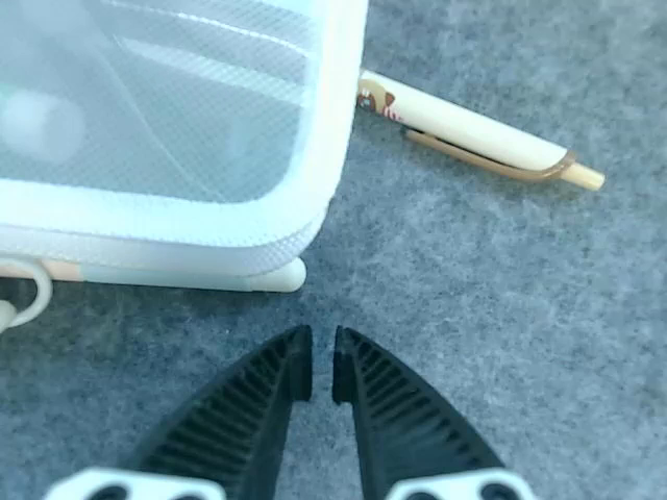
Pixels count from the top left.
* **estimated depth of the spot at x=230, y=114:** 0.147 meters
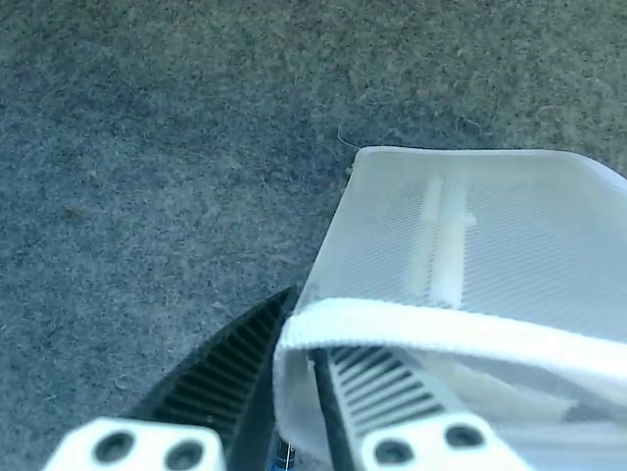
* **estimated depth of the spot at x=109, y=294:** 0.263 meters
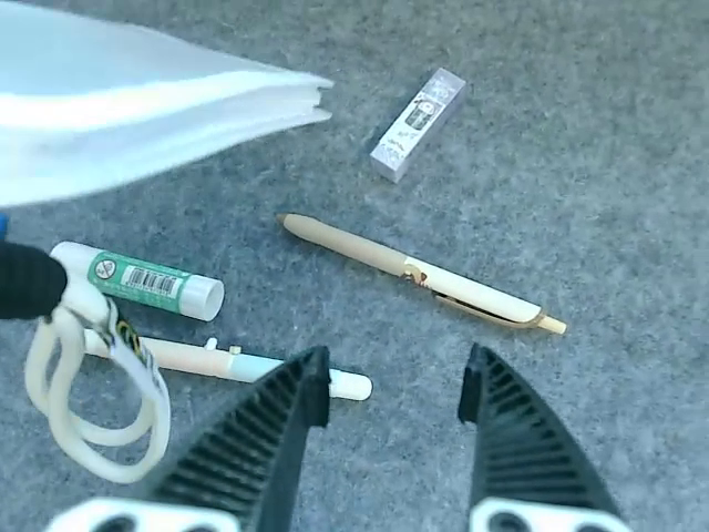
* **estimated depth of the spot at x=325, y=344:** 0.231 meters
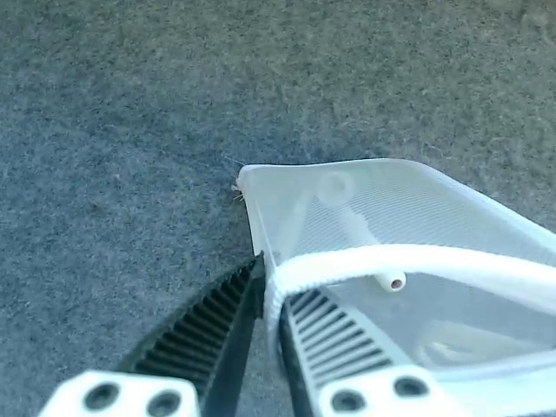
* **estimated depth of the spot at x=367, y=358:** 0.085 meters
